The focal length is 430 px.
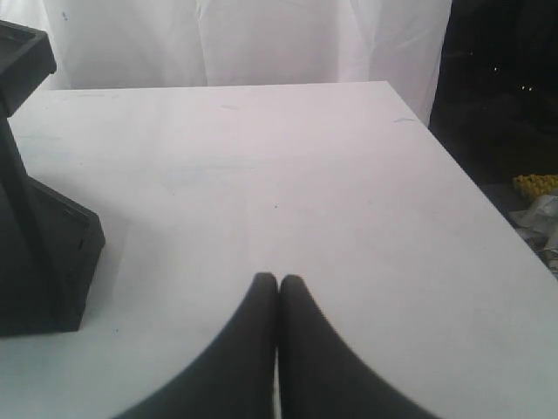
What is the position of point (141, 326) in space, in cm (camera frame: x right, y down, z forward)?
(-10.0, 9.8, 31.7)

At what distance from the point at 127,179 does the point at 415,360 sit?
13.61 inches

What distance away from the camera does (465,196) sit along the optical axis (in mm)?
445

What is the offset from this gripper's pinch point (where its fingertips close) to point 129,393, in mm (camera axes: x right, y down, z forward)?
(-94, 96, 156)

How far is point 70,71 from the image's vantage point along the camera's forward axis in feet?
2.433

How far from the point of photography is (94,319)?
12.73 inches

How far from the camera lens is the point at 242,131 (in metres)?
0.575

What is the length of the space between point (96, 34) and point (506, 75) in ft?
5.136

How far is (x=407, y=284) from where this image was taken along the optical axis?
34.7cm

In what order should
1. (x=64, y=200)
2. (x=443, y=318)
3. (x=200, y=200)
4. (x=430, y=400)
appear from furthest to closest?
1. (x=200, y=200)
2. (x=64, y=200)
3. (x=443, y=318)
4. (x=430, y=400)

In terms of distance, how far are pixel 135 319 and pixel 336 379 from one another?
11.20 inches

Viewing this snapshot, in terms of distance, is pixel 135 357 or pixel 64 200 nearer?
pixel 135 357

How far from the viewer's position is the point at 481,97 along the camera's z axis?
5.721 ft

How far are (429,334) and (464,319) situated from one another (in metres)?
0.032

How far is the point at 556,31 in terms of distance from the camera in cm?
151.0

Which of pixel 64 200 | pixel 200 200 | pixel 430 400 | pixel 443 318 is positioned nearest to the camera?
pixel 430 400

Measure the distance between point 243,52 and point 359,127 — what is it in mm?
274

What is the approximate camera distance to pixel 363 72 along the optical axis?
0.756 m

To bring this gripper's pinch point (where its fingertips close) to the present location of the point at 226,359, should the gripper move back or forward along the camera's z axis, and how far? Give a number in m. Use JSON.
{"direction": "back", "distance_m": 0.045}

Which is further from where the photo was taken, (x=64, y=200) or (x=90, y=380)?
(x=64, y=200)

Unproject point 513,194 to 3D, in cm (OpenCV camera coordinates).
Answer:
(77.8, 0.7, 143.0)

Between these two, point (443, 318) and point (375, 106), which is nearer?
point (443, 318)

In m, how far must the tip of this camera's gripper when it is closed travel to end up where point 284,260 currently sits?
0.252

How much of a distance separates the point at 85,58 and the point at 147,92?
0.460ft

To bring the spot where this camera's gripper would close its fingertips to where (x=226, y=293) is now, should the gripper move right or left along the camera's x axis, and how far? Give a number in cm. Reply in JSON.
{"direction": "left", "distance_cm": 4.0}

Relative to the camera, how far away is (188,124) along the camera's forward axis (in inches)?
23.45

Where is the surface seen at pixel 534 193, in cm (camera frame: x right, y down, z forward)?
(81.3, 0.4, 137.7)
